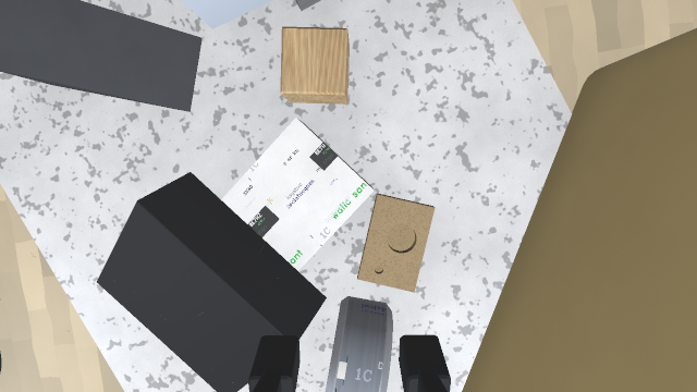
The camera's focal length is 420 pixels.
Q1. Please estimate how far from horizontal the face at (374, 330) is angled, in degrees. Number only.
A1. 54

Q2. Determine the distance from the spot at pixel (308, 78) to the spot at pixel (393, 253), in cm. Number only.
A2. 13.7

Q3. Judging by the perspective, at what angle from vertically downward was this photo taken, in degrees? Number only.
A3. 5

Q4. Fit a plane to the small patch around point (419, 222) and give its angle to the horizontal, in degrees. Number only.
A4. 0

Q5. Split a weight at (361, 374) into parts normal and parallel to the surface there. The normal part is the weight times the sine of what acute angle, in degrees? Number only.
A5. 71

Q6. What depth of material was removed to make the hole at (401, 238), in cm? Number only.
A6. 0.9

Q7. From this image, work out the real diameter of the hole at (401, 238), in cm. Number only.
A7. 2.2

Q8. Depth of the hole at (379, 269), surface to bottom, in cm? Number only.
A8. 0.6

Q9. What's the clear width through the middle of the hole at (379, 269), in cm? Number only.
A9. 0.6

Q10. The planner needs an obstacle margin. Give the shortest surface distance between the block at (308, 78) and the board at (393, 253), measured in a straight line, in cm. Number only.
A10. 7.0

